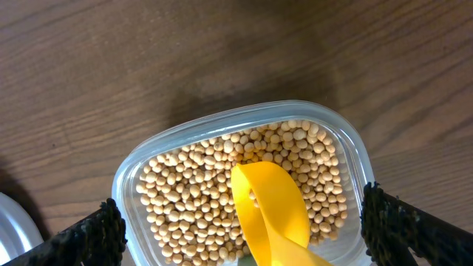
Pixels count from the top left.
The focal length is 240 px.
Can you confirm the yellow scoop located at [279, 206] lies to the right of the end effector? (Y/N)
Y
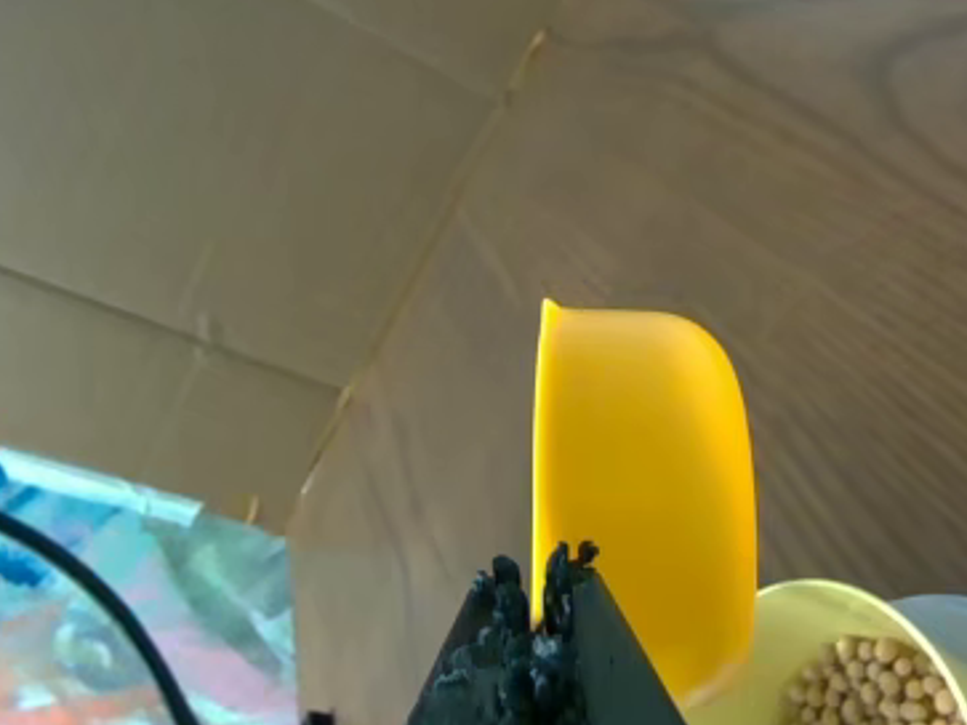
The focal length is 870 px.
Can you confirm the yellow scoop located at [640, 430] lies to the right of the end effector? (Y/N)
Y
